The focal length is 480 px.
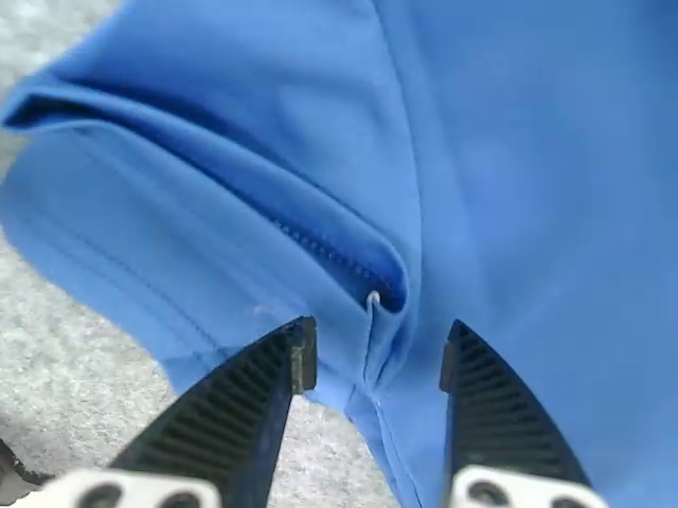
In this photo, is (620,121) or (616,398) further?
(616,398)

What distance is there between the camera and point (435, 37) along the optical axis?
110 millimetres

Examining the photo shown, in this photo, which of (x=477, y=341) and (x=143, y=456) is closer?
(x=143, y=456)

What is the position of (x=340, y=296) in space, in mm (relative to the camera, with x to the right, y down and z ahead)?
(-3, 13, 141)

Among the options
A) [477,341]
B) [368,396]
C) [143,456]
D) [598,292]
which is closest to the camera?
[143,456]

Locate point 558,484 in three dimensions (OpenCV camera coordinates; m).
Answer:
(0.032, 0.035, 0.073)

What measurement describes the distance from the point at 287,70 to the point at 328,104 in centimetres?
1.2

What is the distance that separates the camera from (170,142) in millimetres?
122

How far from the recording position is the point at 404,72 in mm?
113

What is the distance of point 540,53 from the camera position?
11.0 centimetres

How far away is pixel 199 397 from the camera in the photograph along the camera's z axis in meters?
0.10

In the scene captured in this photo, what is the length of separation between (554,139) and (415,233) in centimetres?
4.2

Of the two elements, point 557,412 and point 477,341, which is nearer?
point 477,341

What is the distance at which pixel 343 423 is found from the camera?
184 millimetres

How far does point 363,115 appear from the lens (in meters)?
0.12

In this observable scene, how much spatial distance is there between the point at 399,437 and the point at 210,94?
0.420ft

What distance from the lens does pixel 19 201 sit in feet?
0.44

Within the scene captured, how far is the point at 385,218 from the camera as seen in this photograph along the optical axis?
131mm

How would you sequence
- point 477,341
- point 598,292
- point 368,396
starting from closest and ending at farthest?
1. point 477,341
2. point 598,292
3. point 368,396

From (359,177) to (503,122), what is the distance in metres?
0.04

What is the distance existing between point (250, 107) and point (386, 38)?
1.44 inches

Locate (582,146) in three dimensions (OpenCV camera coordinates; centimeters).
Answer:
(5.9, -2.7, 12.2)

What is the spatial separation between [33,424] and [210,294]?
12.4cm
